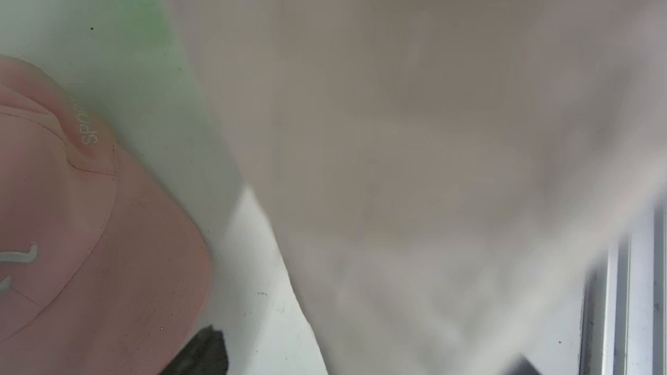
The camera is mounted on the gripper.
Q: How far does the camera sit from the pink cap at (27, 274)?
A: 202 millimetres
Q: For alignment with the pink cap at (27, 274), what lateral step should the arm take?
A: Left 181 millimetres
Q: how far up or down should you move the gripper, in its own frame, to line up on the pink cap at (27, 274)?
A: Down 67 millimetres
